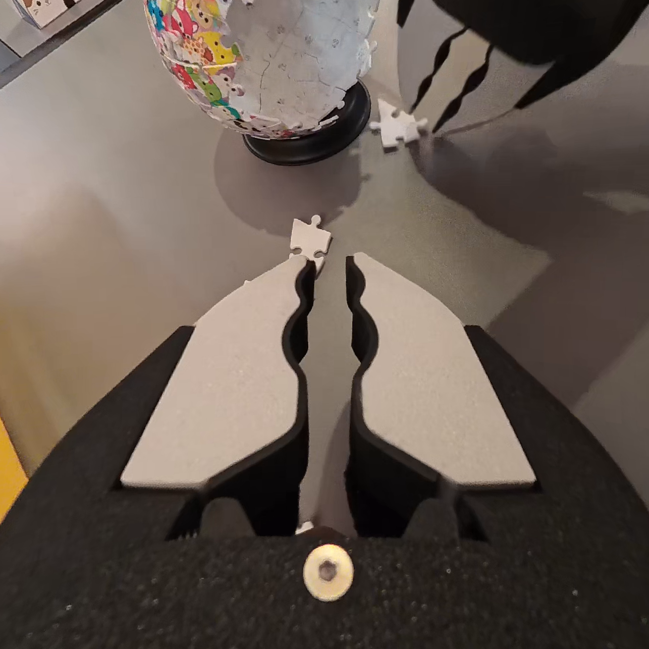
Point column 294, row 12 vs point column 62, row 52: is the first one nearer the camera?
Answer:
yes
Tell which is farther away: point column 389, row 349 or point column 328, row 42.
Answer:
point column 328, row 42
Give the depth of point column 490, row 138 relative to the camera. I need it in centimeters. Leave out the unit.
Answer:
23.1
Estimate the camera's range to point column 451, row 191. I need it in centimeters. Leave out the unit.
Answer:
22.4
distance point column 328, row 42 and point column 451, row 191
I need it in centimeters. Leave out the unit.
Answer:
10.1
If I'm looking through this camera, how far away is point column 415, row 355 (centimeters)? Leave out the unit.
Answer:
8.7
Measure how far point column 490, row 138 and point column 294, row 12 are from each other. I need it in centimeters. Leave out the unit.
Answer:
13.1
